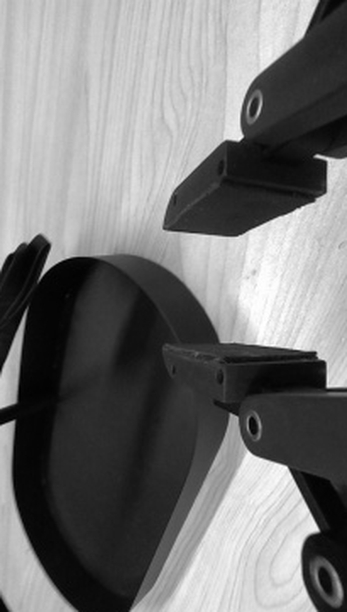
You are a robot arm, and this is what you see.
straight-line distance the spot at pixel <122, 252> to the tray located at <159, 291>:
6.0 cm
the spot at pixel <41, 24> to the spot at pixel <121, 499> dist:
33.4 cm
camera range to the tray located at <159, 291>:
18.2 cm
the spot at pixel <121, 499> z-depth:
27.0 cm
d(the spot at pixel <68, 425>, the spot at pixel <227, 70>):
26.7 cm
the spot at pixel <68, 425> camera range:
30.0 cm
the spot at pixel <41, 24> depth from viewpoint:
24.7 cm
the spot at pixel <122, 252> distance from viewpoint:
23.0 cm
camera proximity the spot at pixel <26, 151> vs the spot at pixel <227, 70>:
The spot at pixel <227, 70>
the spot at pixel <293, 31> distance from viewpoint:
14.8 cm
